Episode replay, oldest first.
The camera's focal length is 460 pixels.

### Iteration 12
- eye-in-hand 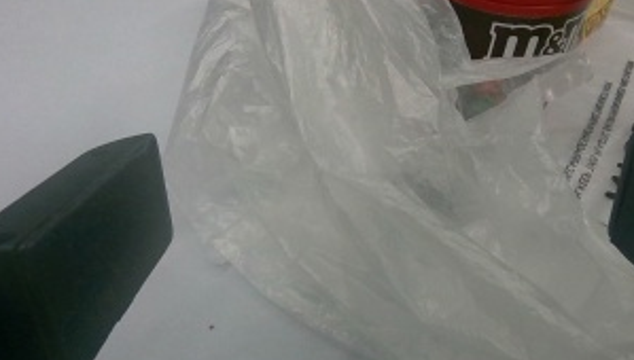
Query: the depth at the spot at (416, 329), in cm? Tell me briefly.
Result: 13.9 centimeters.
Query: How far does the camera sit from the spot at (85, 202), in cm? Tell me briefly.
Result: 6.8 centimeters from the camera.
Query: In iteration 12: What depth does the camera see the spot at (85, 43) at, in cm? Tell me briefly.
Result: 25.1 centimeters from the camera.

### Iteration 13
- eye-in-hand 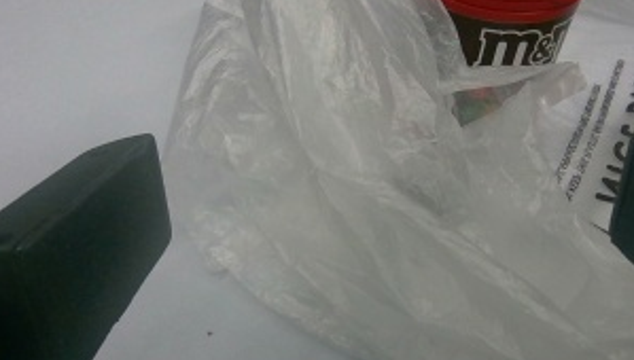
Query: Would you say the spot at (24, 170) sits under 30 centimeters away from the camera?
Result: Yes
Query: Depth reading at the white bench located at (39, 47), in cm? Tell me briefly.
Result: 25.7 centimeters, roughly.
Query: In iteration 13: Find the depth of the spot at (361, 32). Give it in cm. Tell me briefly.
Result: I'd estimate 11.9 centimeters.
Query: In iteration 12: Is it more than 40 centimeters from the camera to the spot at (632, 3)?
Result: No
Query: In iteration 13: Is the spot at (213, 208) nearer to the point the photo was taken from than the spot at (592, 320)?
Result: No
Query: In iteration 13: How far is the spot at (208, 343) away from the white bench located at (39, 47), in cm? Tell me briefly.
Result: Best guess: 20.2 centimeters.
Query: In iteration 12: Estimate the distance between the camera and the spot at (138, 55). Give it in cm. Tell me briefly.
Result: It's about 24.3 centimeters away.
